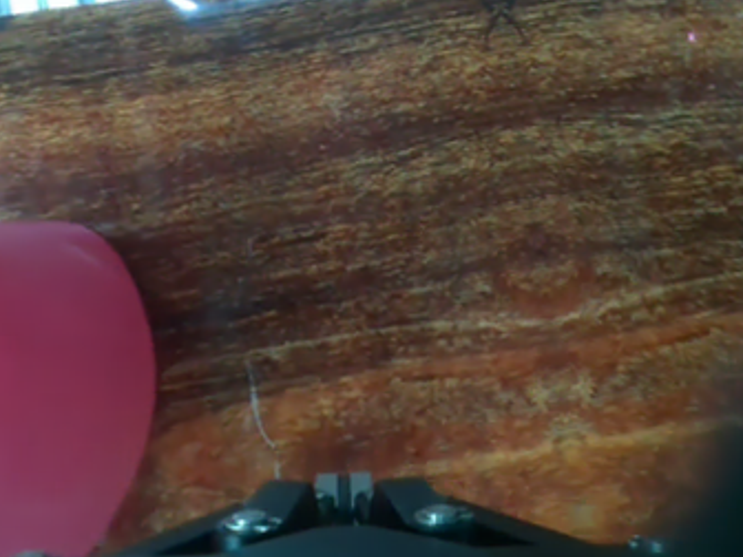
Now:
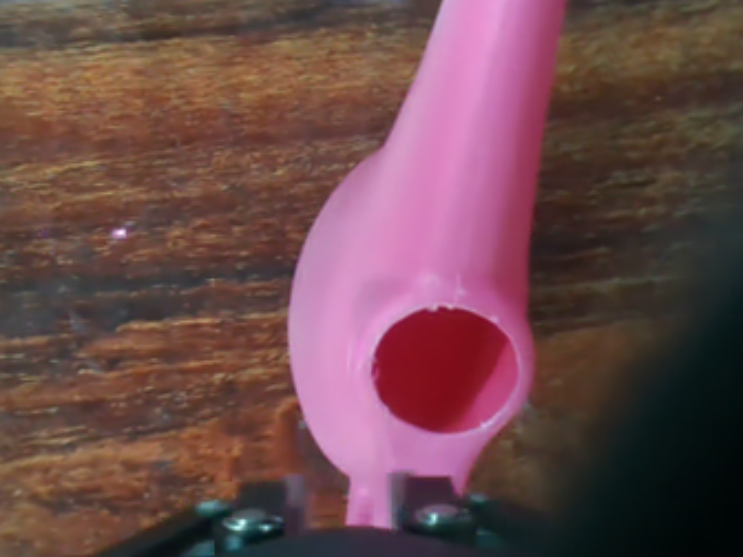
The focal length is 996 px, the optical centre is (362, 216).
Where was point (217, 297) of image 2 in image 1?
out of view
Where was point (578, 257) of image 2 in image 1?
[245, 323]
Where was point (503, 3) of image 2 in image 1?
out of view
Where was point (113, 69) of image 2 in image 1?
out of view
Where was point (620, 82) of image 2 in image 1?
[279, 132]
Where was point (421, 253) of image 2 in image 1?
out of view
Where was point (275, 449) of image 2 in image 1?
out of view
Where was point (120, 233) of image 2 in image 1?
out of view
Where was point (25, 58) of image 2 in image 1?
out of view
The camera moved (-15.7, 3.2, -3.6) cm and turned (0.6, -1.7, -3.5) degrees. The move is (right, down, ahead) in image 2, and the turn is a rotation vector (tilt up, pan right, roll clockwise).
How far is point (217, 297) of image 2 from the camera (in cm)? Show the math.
Match in image 1: out of view, so can't triangulate
Depth ~ 51.3 cm
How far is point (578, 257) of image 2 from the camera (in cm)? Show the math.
Match in image 1: (245, 323)
Lens distortion: small
Corrected for the turn = (245, 323) rotated by (-0.6, 1.7, 3.5) degrees = (268, 327)
Disparity in x = 268 - 578 = -310 px
Pixels from centre = 268 - 362 = -94 px
Depth = (focal length * move right - pixels from centre * move ahead) / disparity = (996 * (-15.7) - (-94) * (-3.6)) / (-310) = (-15637.2 - 338.4) / (-310) = -15975.6 / (-310) = 51.5 cm
